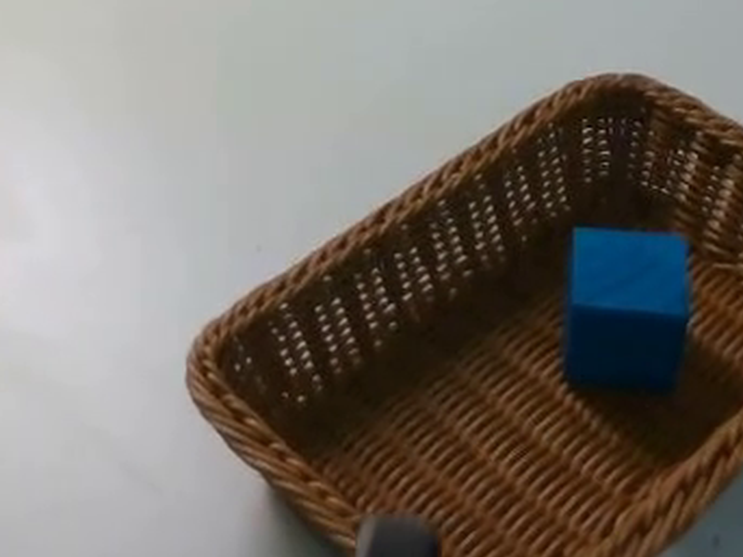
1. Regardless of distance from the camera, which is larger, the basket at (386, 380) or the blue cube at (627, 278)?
The basket
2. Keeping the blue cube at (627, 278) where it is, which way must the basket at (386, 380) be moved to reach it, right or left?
Right
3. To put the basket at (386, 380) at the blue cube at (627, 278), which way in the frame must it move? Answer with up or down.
Up
